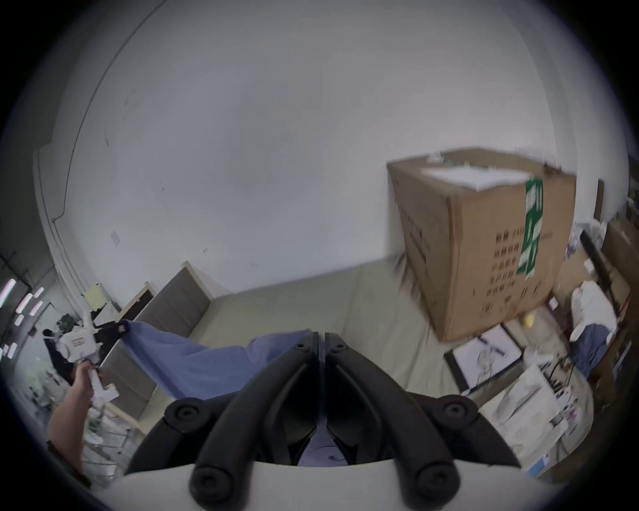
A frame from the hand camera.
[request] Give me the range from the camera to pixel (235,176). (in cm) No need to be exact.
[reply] Pixel (235,176) sits about 92 cm away.
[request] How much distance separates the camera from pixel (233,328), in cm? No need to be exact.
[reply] Around 100 cm.
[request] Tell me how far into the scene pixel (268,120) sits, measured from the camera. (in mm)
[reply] Its depth is about 757 mm.
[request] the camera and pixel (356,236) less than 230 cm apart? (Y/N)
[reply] Y.
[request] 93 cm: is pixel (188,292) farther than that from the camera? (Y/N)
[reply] Y.
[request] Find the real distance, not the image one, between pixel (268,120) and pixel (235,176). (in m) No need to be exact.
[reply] About 0.35 m.
